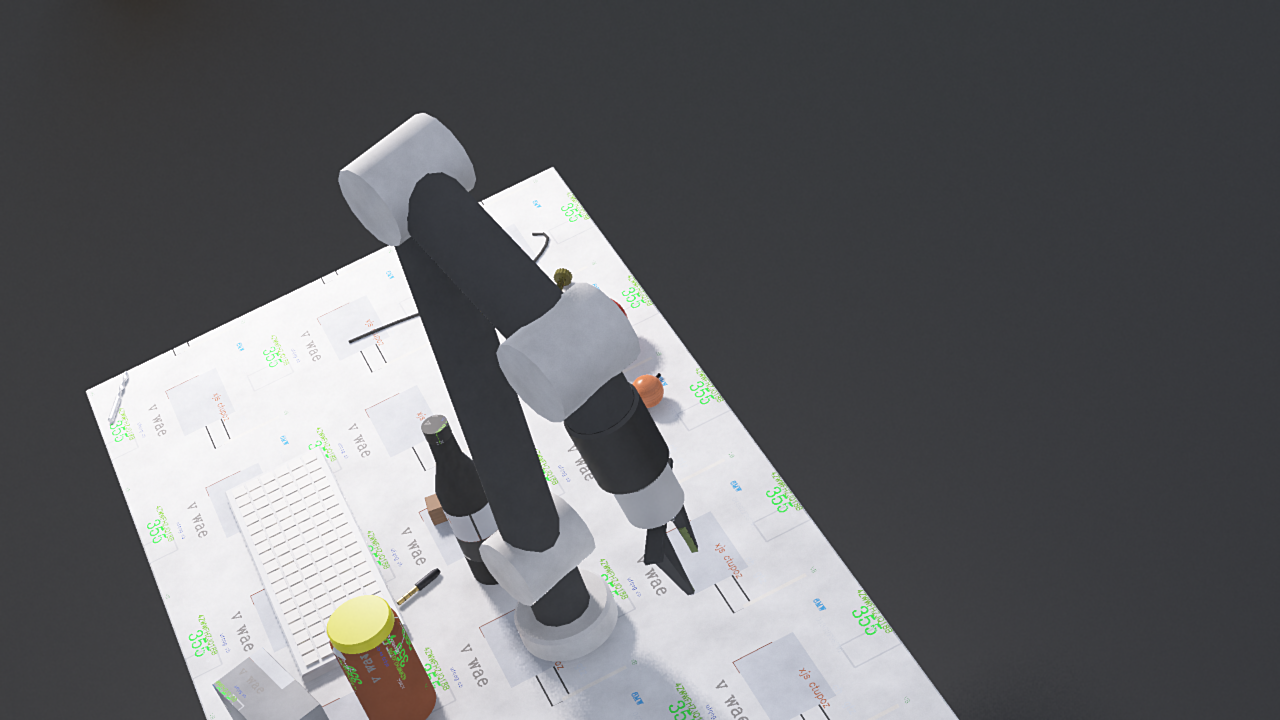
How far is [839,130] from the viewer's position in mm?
4663

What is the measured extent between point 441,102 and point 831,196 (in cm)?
101.5

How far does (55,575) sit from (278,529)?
159.6 centimetres

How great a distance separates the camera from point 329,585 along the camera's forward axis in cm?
276.0

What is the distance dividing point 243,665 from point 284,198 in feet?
8.20

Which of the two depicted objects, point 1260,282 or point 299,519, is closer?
point 299,519

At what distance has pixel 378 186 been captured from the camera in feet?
6.94

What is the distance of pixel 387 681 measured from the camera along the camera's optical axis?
252.4cm

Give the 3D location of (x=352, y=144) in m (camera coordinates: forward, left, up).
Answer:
(5.082, 0.614, 0.460)

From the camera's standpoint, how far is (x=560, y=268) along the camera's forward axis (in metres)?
3.07

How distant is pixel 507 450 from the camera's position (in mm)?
2395

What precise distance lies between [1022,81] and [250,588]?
7.601ft

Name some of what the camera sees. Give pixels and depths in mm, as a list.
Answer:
- plug (420, 585): 2732 mm

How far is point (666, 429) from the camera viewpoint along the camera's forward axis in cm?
282.7

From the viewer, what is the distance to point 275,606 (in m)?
2.76

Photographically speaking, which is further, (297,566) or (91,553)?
(91,553)

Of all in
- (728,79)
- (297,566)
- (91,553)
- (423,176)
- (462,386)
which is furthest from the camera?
(728,79)

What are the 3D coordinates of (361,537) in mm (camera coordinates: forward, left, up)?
(2810, 329, -209)
